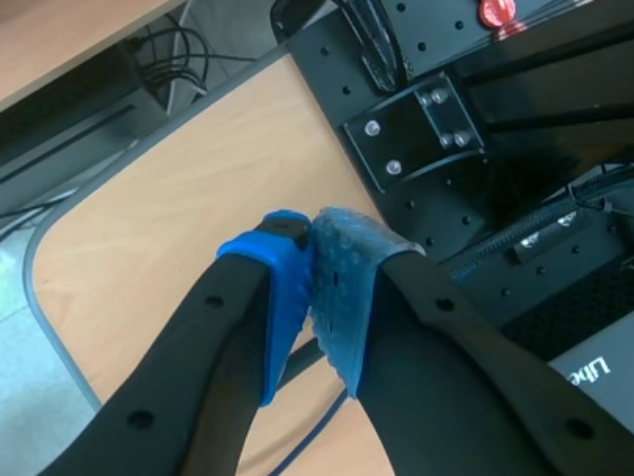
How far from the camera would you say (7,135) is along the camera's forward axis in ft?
1.80

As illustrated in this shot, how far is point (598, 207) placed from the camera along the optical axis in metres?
0.45

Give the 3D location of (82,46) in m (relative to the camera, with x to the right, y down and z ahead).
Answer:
(-0.162, -0.133, 0.407)

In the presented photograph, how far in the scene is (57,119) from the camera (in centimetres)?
56.5

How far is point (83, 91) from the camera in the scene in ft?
1.83

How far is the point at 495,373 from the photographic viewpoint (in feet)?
0.26

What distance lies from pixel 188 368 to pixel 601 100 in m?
0.25

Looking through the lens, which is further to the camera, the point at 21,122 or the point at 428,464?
the point at 21,122

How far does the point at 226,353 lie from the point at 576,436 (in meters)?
0.04

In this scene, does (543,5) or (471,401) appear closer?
(471,401)

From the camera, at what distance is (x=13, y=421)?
3.673 ft

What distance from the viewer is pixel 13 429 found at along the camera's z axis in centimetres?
112.2

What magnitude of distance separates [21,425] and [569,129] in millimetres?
1143

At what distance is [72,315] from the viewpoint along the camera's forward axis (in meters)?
0.41

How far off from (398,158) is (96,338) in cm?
24.1

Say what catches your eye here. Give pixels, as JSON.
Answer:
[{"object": "black perforated rig", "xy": [437, 63]}]

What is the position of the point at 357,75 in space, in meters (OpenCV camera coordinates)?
(0.027, -0.111, 0.420)
